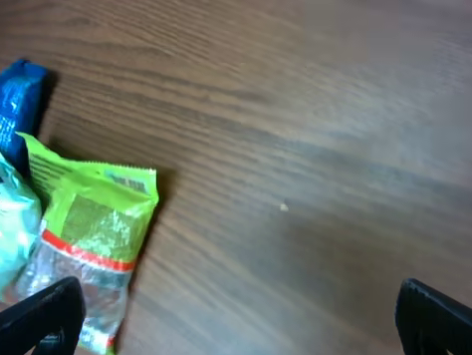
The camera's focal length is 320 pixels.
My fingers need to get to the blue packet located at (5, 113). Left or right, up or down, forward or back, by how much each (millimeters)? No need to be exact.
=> The fingertips need to go 208 mm to the left, 5 mm up and 209 mm forward.
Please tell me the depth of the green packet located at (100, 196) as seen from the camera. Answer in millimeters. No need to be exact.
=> Looks like 254 mm.
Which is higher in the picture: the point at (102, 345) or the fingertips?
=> The fingertips are higher in the picture.
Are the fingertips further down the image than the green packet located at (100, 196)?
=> Yes.
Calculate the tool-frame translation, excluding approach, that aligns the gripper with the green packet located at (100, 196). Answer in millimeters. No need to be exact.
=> Aligning the claw with the green packet located at (100, 196) in the gripper frame takes 110 mm to the left and 49 mm down.
